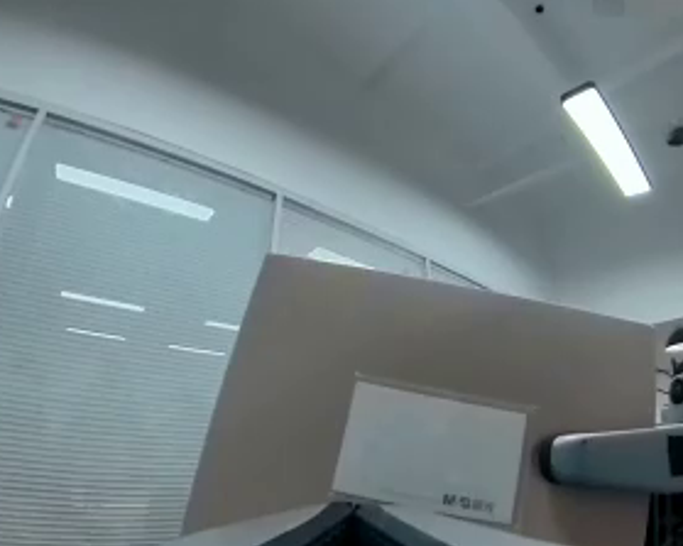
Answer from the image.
Give the 3D distance separating the folder at (x=427, y=410) and point (x=302, y=104).
(A) 1.1 metres
(B) 2.4 metres
(B) 2.4 metres

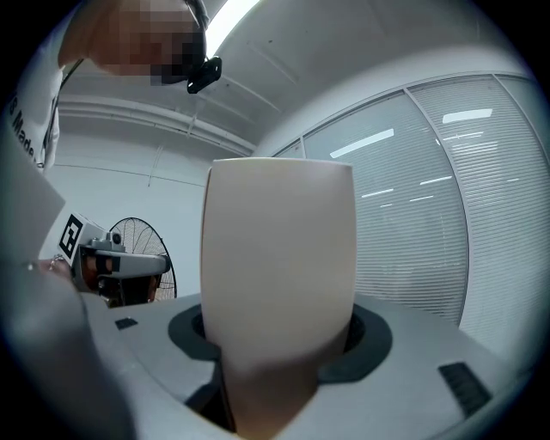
Give the 3D distance separating the folder at (x=280, y=258) and point (x=273, y=99).
(A) 1.8 metres
(B) 2.8 metres
(B) 2.8 metres

